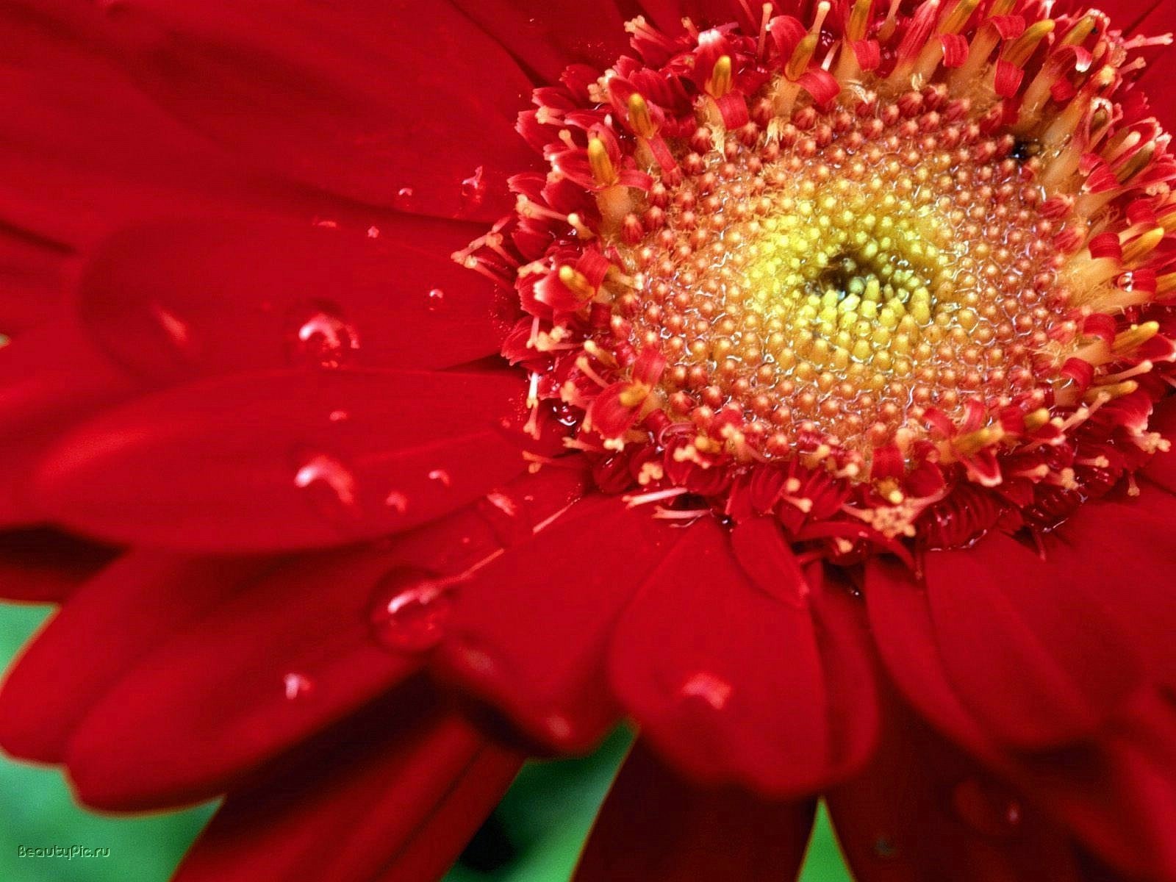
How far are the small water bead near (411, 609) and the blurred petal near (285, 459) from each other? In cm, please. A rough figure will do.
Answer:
1 cm
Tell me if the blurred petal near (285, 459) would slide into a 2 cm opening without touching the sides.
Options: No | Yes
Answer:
Yes
